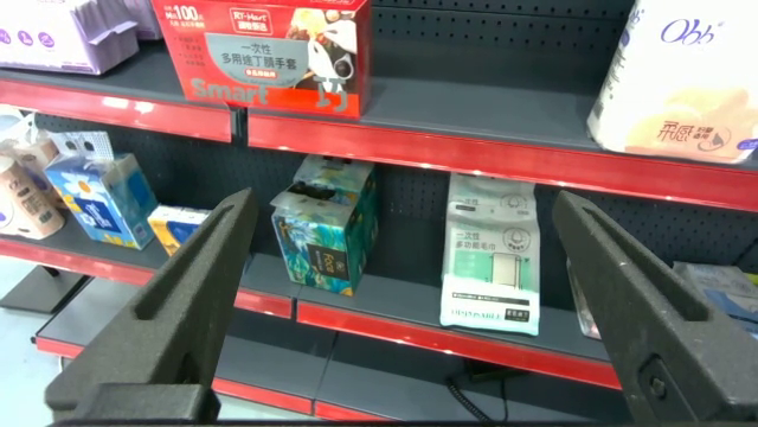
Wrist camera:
Which half, top or bottom, does the tissue pack occupy after the frame is given a three-quarter turn anticlockwise?
Answer:
bottom
Does `assert z(the white-green pouch) >= z(the tissue pack)` pass, with z the distance along the camera's optical axis?
Answer:
yes
Subtracting the camera distance of the white-green pouch from that of the tissue pack, is the result positive or negative?
Answer:
negative
Looking at a transparency of this image from the side where it reads correctly, is the teal box near (x=101, y=185) to the right or left?
Answer:
left
If the tissue pack shifted slightly right in the frame, would the horizontal distance between the tissue pack and the white-green pouch shrink?
Answer:
no
